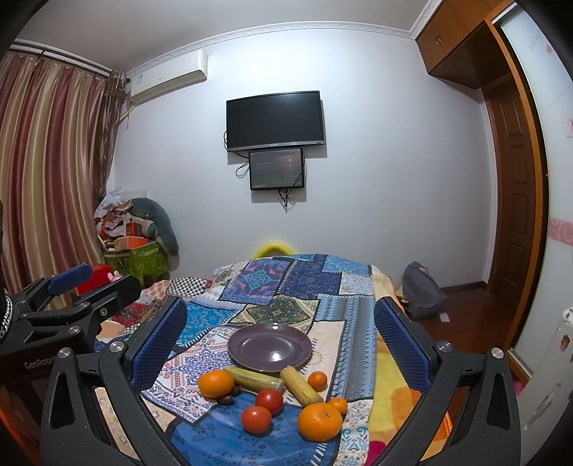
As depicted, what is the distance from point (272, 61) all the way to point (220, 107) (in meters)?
0.591

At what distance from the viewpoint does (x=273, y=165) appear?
151.3cm

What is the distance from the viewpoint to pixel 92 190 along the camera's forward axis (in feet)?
4.860

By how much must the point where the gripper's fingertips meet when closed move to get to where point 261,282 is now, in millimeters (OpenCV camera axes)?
(-71, 130, 684)

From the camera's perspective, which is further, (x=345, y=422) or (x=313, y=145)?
(x=313, y=145)

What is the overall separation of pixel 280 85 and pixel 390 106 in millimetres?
882

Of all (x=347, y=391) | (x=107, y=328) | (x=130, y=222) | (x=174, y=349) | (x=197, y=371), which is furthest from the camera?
(x=130, y=222)

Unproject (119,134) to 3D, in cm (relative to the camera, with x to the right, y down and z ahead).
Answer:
(-170.3, -108.7, 170.1)

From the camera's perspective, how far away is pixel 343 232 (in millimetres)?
1621

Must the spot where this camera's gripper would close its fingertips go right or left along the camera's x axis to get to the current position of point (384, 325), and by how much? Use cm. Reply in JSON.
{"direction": "right", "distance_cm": 5.4}

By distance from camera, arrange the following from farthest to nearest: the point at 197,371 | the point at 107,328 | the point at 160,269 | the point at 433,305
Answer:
the point at 160,269
the point at 433,305
the point at 107,328
the point at 197,371

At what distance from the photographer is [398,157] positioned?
1.444 meters

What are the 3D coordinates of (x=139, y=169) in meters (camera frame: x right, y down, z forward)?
(-1.349, -0.649, 1.739)

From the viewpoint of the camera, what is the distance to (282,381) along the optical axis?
0.336 meters

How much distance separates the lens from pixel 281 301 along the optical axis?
2.261ft

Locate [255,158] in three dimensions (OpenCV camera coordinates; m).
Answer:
(-0.180, -0.568, 1.519)

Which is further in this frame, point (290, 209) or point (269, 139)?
point (290, 209)

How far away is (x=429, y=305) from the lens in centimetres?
126.5

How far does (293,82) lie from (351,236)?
128.7 centimetres

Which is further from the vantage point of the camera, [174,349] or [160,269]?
[160,269]

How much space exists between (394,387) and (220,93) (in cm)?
203.9

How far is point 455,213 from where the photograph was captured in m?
1.453

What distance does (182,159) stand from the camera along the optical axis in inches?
65.72

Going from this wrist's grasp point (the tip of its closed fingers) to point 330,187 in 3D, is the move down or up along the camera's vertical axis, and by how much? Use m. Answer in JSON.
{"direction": "up", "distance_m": 0.402}

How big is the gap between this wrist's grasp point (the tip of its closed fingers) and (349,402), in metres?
0.324

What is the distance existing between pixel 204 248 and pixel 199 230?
154mm

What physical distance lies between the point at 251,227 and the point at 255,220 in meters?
0.060
